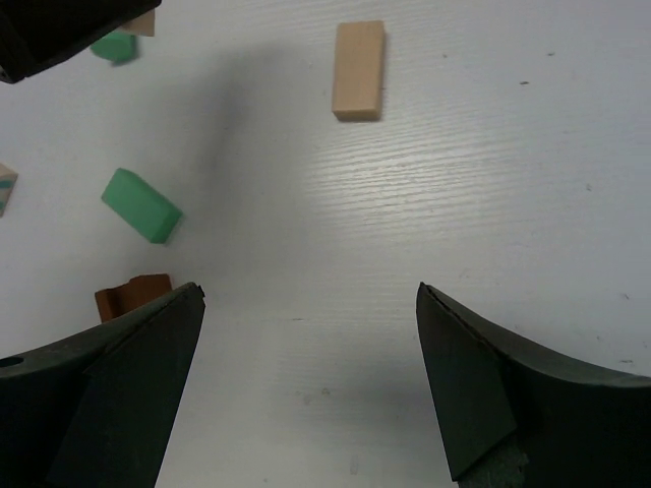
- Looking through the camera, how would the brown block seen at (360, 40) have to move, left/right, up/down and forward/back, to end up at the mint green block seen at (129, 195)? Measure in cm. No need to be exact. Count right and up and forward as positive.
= -17, -9, 5
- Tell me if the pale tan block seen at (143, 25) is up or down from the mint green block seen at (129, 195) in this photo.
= up
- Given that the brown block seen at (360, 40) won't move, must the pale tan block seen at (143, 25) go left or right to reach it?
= right
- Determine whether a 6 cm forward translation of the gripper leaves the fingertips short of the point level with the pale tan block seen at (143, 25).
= yes
